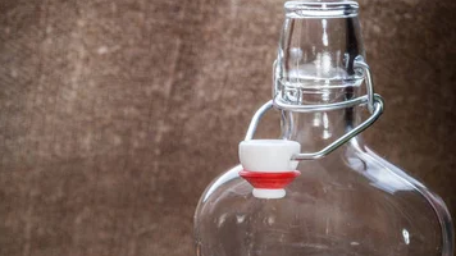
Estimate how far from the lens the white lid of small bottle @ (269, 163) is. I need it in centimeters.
73.9 cm
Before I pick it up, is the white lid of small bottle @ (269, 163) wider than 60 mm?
no
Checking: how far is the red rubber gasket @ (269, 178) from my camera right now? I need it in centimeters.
74.2 cm
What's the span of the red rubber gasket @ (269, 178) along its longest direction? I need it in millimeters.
24 mm
